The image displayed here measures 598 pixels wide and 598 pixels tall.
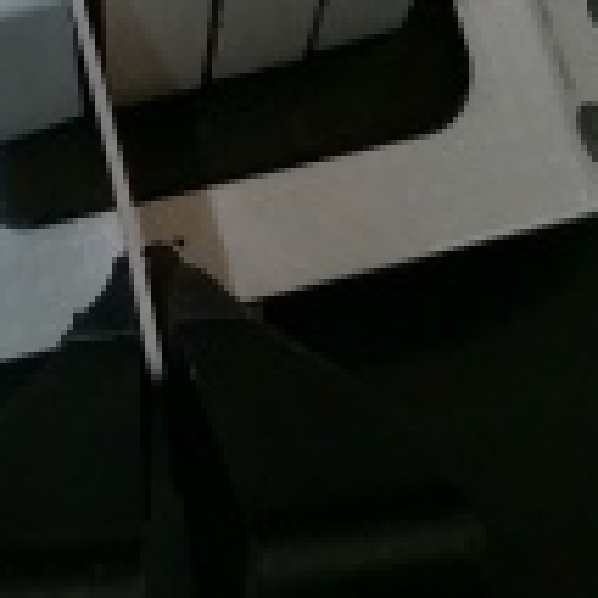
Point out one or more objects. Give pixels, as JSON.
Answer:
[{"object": "white tray", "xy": [544, 8]}]

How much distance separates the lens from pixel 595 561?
21.0cm

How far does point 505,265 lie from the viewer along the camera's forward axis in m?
0.222

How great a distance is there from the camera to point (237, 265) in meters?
0.183

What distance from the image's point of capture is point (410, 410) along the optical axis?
0.687ft

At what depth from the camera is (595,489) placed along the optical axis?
0.213 meters
